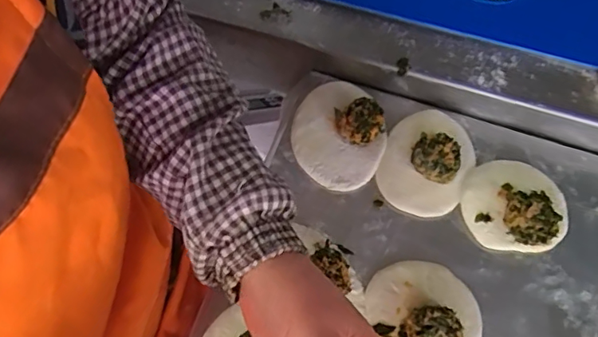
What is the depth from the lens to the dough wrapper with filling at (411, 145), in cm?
44.8
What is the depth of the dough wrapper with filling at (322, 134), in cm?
46.1
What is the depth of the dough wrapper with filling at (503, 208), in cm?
43.1
